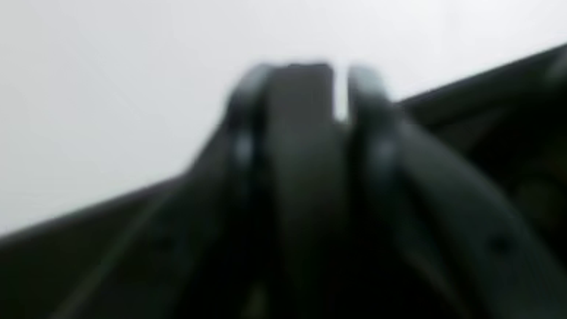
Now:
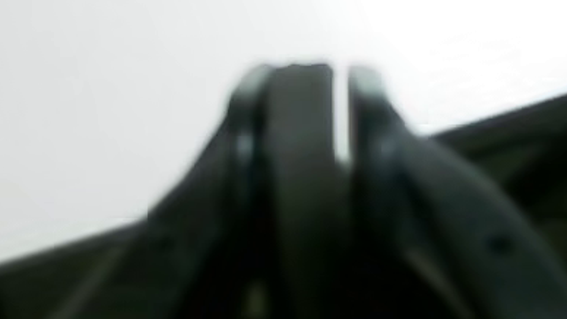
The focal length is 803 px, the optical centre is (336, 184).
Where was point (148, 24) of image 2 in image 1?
[82, 3]
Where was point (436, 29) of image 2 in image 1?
out of view
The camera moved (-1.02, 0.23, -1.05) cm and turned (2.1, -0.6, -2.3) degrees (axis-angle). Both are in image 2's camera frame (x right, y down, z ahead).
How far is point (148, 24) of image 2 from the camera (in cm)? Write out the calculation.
In image 1: (82, 3)
Lens distortion: small
With the camera's turn undone = (82, 3) rotated by (-2.1, 0.6, 2.3) degrees = (100, 24)
Shift in x = 100 - 148 = -48 px
Pixels from centre = 100 - 336 = -236 px
Depth = (focal length · move right - pixels from centre · move ahead) / shift = (803 · (-1.02) - (-236) · (-1.05)) / (-48) = (-819.06 - 247.8) / (-48) = -1066.86 / (-48) = 22.2 cm
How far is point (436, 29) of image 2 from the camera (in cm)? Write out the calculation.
In image 1: out of view, so can't triangulate
Depth ≈ 22.7 cm
